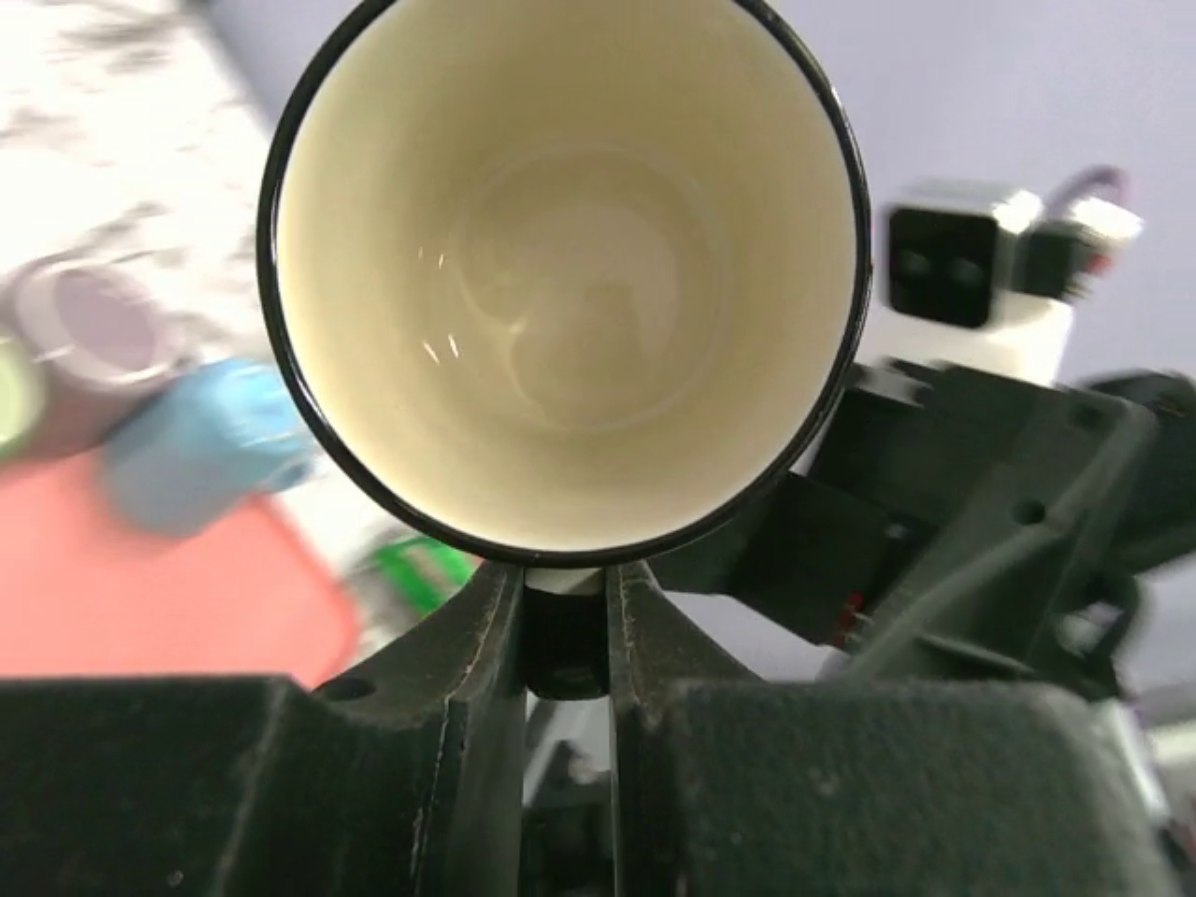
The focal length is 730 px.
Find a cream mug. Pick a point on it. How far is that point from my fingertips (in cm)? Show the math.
Where the fingertips would meet: pixel (571, 550), depth ≈ 14.9 cm
Cream mug: pixel (561, 262), depth ≈ 14.7 cm
Ahead = object depth - fingertip depth = 14.7 - 14.9 = -0.2 cm
Right of the fingertips ≈ -0.2 cm
Down from the fingertips ≈ -5.8 cm
Total distance = √(ahead² + right² + down²) = √((-0.2)² + (-0.2)² + (-5.8)²) = 5.8 cm
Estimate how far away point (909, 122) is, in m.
0.586
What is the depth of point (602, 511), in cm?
12.7
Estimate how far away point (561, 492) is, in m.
0.133
